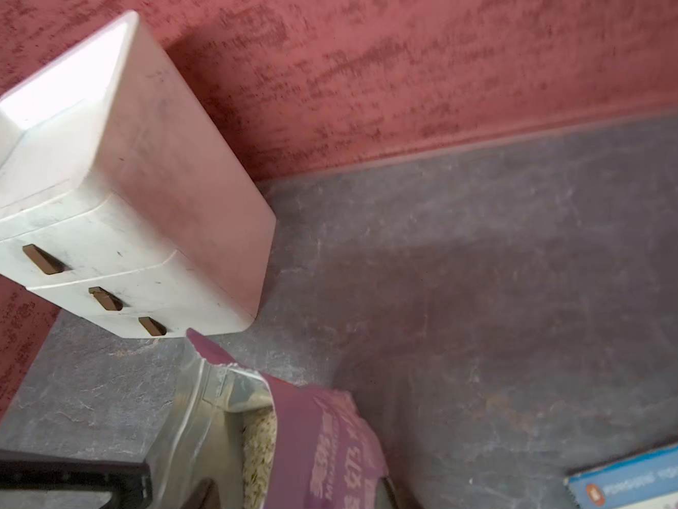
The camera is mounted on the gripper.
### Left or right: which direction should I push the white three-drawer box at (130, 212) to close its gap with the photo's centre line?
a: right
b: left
a: right

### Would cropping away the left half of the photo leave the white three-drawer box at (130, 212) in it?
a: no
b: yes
a: no

